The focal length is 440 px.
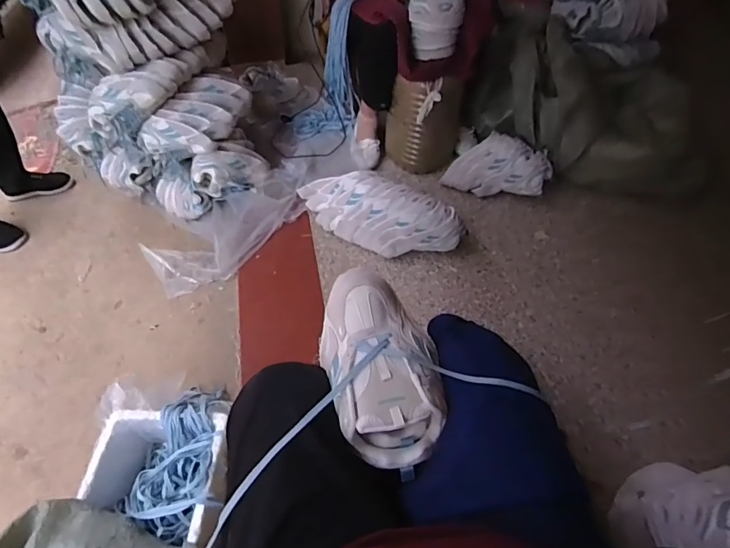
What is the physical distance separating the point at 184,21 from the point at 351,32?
452mm

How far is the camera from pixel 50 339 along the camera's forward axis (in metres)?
1.11

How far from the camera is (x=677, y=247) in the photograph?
121.9 centimetres

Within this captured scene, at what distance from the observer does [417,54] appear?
3.854ft

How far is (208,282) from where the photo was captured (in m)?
1.17

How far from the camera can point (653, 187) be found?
1.27 m

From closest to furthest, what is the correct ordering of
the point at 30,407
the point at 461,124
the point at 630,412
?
the point at 630,412
the point at 30,407
the point at 461,124

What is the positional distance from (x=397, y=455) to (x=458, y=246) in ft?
2.55

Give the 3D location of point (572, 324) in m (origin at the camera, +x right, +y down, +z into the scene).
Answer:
(0.490, 0.122, 1.074)

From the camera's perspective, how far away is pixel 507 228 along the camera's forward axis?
4.335ft

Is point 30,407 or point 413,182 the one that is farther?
point 413,182

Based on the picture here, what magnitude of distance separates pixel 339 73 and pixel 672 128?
36.98 inches

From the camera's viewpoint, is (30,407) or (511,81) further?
(511,81)

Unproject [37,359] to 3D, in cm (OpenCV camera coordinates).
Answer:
(-84.1, 21.9, 107.9)

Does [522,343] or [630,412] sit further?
[522,343]

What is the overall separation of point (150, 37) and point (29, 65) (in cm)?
137.5

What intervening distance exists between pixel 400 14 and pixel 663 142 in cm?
76.8

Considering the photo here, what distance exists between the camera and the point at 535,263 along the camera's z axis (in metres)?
1.19

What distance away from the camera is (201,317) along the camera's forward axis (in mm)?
1105

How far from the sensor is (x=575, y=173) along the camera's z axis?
1310mm

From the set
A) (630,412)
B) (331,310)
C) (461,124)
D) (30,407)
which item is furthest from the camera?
(461,124)

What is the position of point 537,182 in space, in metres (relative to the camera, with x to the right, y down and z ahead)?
(0.470, -0.248, 1.262)

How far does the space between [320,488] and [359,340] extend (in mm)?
172
